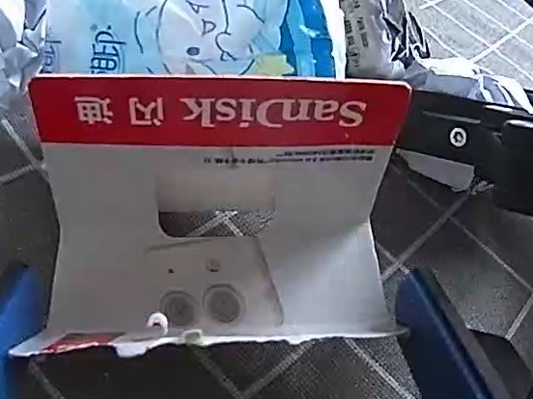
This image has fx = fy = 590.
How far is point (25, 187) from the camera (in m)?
0.149
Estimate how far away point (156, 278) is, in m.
0.128
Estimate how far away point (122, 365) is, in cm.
12.1
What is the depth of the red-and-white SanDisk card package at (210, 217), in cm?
13.6
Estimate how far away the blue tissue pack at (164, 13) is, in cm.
14.3
